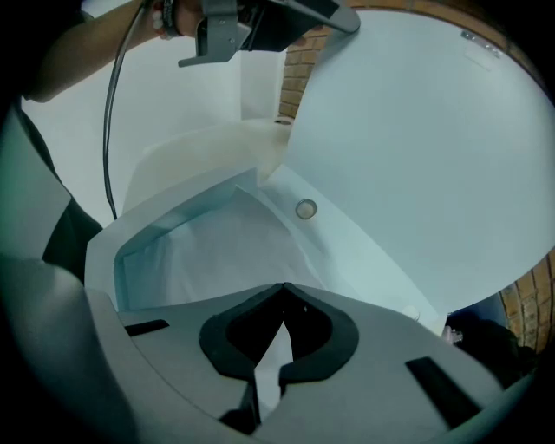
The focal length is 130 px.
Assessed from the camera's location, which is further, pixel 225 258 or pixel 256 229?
pixel 256 229

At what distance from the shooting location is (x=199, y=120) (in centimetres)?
44.4

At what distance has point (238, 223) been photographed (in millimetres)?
194

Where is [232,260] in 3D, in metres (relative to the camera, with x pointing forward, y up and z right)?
(0.165, -0.054, -0.067)

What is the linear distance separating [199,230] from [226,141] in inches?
11.11

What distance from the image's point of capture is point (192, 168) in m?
0.259

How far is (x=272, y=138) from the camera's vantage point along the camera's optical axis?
0.349 metres

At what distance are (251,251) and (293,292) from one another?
0.332ft

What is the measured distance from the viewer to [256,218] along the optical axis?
20.2cm

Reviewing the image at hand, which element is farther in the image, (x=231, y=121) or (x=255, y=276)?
(x=231, y=121)

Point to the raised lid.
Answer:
(417, 146)

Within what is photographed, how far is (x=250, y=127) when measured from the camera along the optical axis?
1.268 feet

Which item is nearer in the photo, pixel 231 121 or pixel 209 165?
pixel 209 165

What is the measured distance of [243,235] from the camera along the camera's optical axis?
7.32 inches

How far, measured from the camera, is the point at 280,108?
540 mm

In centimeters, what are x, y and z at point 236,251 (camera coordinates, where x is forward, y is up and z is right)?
(17.3, -4.2, -6.4)

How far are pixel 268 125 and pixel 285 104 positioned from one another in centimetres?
23.3

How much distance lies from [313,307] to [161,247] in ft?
0.728
